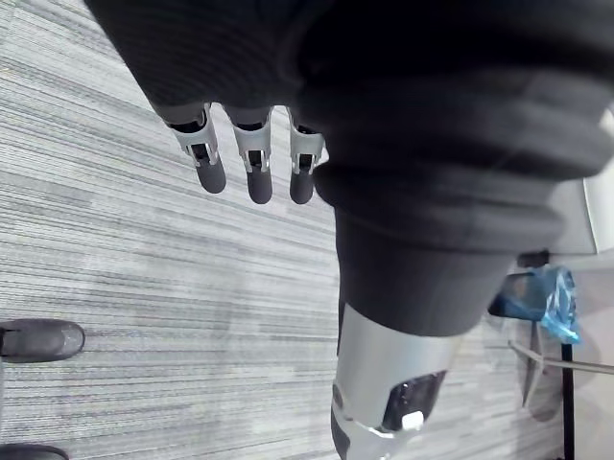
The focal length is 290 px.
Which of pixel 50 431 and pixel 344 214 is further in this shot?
pixel 50 431

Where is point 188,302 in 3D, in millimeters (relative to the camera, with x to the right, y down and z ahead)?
(-246, 124, 571)

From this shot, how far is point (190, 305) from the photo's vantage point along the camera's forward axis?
0.572 metres

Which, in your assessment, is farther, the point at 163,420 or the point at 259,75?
the point at 163,420

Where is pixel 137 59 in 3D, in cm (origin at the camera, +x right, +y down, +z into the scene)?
(-4.0, -4.1, 6.7)

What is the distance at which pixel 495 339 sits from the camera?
1.305m

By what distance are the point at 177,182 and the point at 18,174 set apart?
22.8cm

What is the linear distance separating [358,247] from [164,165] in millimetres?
605

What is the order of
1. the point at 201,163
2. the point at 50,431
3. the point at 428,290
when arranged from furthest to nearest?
the point at 50,431
the point at 201,163
the point at 428,290

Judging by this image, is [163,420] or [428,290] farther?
[163,420]

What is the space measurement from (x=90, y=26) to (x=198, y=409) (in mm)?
738

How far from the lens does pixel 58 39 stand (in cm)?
49.3

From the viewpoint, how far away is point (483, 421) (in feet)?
3.874

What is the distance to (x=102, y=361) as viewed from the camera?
48.8cm

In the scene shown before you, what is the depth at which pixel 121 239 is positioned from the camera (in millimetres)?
519

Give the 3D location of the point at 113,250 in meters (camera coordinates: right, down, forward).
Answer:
(-0.350, 0.020, 0.511)

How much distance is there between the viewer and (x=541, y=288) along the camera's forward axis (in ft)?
3.685

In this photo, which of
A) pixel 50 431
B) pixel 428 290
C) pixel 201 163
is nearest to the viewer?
pixel 428 290

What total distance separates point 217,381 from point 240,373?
48 millimetres

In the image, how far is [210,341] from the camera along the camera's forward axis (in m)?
0.588

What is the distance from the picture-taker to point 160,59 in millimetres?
64

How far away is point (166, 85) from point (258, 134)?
59mm

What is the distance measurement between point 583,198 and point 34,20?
5.811ft
